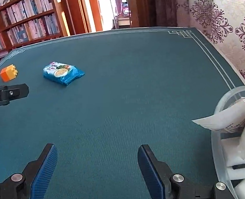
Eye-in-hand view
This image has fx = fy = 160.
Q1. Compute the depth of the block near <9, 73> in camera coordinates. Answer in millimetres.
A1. 349 millimetres.

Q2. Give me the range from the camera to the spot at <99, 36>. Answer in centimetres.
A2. 49.5 centimetres.

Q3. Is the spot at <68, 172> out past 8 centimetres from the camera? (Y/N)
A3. Y.

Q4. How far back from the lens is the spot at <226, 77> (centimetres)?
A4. 26.9 centimetres.

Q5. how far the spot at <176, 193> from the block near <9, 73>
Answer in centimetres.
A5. 45.6 centimetres.

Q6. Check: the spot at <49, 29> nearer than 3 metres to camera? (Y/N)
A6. Y.

